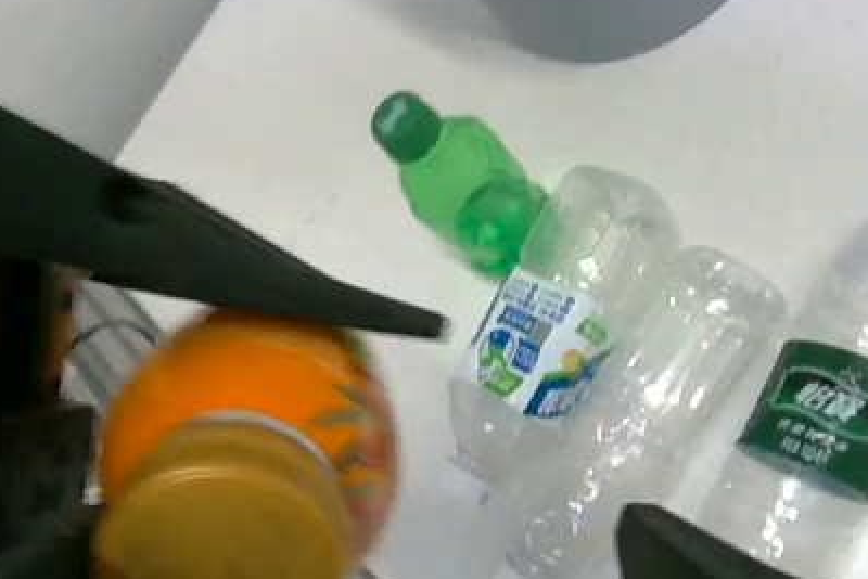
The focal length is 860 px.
- In this photo, which edge of the green bottle at pixel (465,187) faces toward the orange bottle at pixel (248,439): right or left?
= left
- Suppose a light puff of air blows the orange bottle at pixel (248,439) slightly toward the camera's left. Do the orange bottle at pixel (248,439) and the green bottle at pixel (465,187) end up closer together or further apart?
= further apart
- If I tell someone to run a cable straight from the camera to one object, which needs more cable, the orange bottle at pixel (248,439) or the green bottle at pixel (465,187)?
= the green bottle
- If the two were slid sideways, each keeping its distance from the camera, until they overlapped in the picture, which of the orange bottle at pixel (248,439) or the green bottle at pixel (465,187) would be on top?
= the orange bottle
